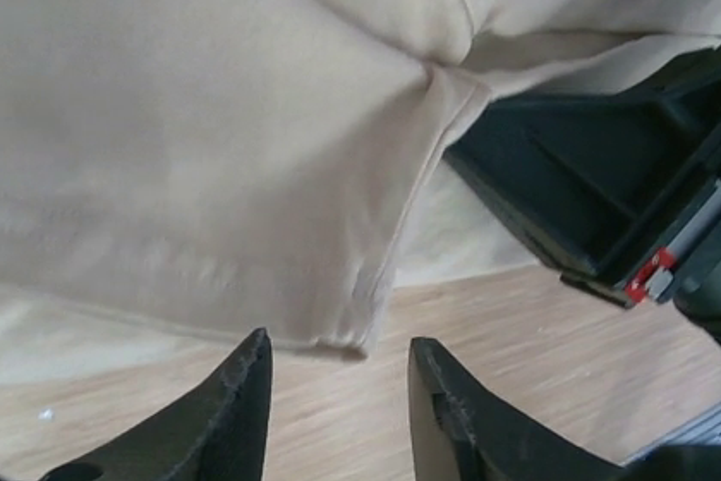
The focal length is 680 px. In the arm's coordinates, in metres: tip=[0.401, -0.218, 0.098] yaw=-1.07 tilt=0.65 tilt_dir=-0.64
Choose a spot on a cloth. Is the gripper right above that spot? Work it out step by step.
Cloth: at (153, 86)
Where the gripper would land: (210, 208)
Offset right in the picture ≈ -0.008 m
Offset up in the picture ≈ 0.036 m
Picture right, in the arm's axes = (cos(yaw), sin(yaw)) = (cos(-1.07), sin(-1.07)) = (0.480, -0.877)
Picture up, in the arm's axes = (-sin(yaw), cos(yaw)) = (0.877, 0.480)
Move = offset right · picture right + offset up · picture up = -0.008 · (0.480, -0.877) + 0.036 · (0.877, 0.480) = (0.028, 0.024) m
Goal = tip + move = (0.401, -0.218) + (0.028, 0.024) = (0.429, -0.194) m
Length of the move = √(0.028² + 0.024²) = 0.037 m
Lined up (within 0.02 m)? 0.037 ≥ 0.02, so no
